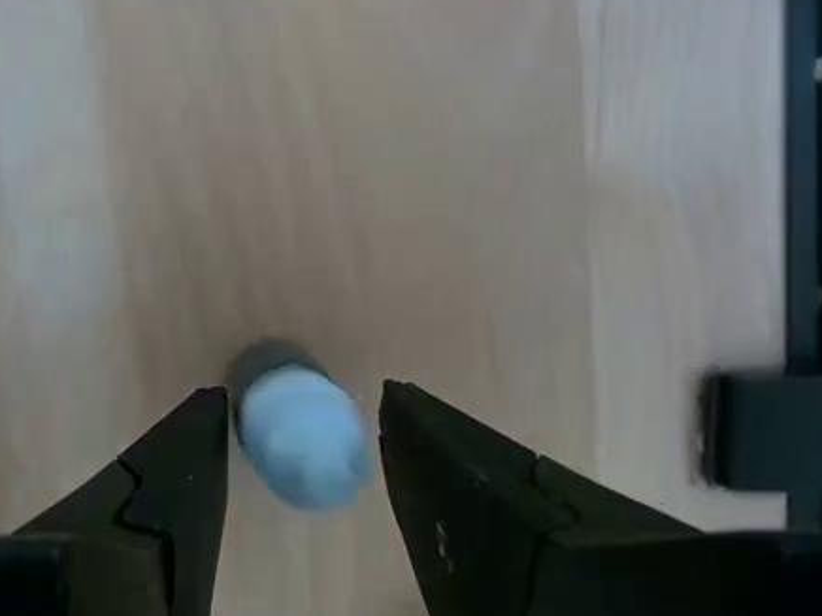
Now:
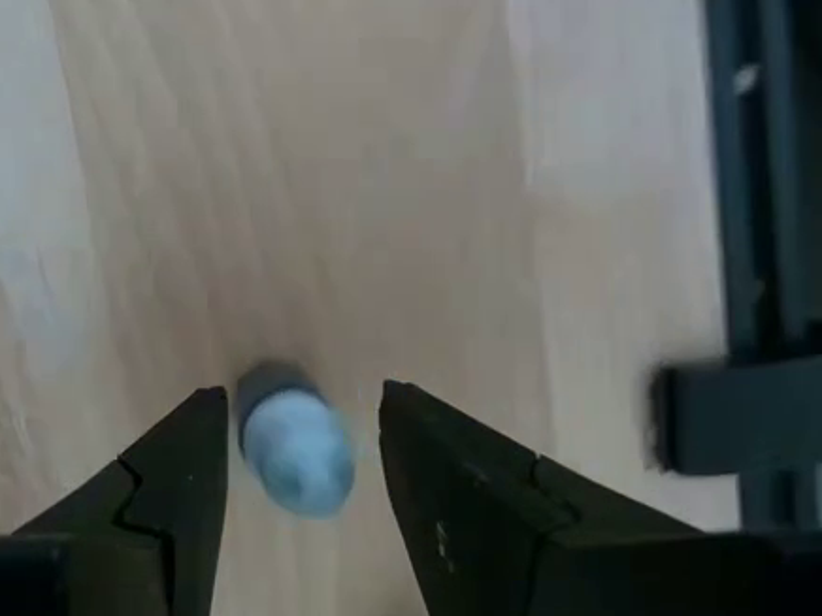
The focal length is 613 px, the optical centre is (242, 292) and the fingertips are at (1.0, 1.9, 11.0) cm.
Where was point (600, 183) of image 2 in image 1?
[663, 170]
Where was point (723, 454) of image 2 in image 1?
[774, 470]
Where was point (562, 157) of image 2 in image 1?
[625, 140]
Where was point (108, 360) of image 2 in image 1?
[114, 334]
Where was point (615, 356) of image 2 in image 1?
[666, 357]
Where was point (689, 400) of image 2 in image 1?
[742, 408]
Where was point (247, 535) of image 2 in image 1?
[250, 531]
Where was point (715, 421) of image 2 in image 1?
[768, 432]
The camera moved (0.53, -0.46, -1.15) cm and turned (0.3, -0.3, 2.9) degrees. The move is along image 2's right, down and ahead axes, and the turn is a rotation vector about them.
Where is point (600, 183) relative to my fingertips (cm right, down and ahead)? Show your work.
In image 1: (663, 170)
Lens distortion: small
Without the rotation = (663, 170) rotated by (-0.3, 0.3, -2.9) degrees = (661, 152)
Disparity in x = 661 - 600 = 61 px
Pixels from centre = 661 - 242 = 419 px
Depth = (focal length * move right - pixels from centre * move ahead) / disparity = (613 * 0.53 - 419 * (-1.15)) / 61 = (324.89 - (-481.85)) / 61 = 806.74 / 61 = 13.2 cm
Right of the camera = (x - centre x) * depth / focal length = (600 - 242) * 13.2 / 613 = 7.7 cm
Down from the camera = (y - centre y) * depth / focal length = (183 - 292) * 13.2 / 613 = -2.3 cm
From the fingertips = (right, down, depth) - fingertips = (7.7, -2.3, 13.2) - (1.0, 1.9, 11.0) = (6.7, -4.2, 2.2) cm
Would closing now pinch that exact spot? no
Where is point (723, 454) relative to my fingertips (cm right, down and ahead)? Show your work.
In image 1: (774, 470)
Lens distortion: small
Without the rotation = (774, 470) rotated by (-0.3, 0.3, -2.9) degrees = (789, 447)
Disparity in x = 789 - 723 = 66 px
Pixels from centre = 789 - 242 = 547 px
Depth = (focal length * move right - pixels from centre * move ahead) / disparity = (613 * 0.53 - 547 * (-1.15)) / 66 = (324.89 - (-629.05)) / 66 = 953.94 / 66 = 14.5 cm
Right of the camera = (x - centre x) * depth / focal length = (723 - 242) * 14.5 / 613 = 11.4 cm
Down from the camera = (y - centre y) * depth / focal length = (454 - 292) * 14.5 / 613 = 3.8 cm
From the fingertips = (right, down, depth) - fingertips = (11.4, 3.8, 14.5) - (1.0, 1.9, 11.0) = (10.4, 1.9, 3.5) cm
Would closing now pinch that exact spot? no
